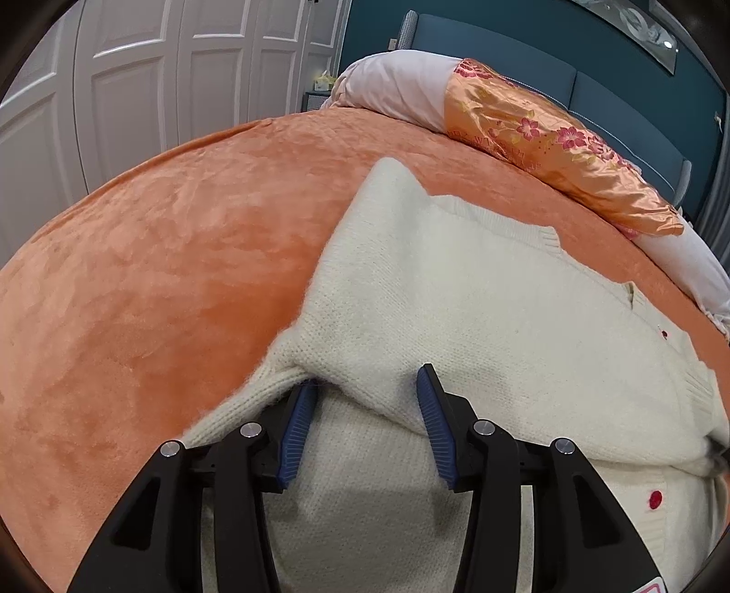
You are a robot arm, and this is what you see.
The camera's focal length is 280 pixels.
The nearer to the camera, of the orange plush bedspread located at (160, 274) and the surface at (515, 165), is the orange plush bedspread located at (160, 274).
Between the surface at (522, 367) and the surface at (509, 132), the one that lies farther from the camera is the surface at (509, 132).
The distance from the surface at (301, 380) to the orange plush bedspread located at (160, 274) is 11.2 cm.
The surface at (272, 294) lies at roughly 13.9 cm from the camera.
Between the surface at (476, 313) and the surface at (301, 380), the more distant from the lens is the surface at (476, 313).
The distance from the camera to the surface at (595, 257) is 29.1 cm.
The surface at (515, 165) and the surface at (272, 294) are 70.8 cm apart.
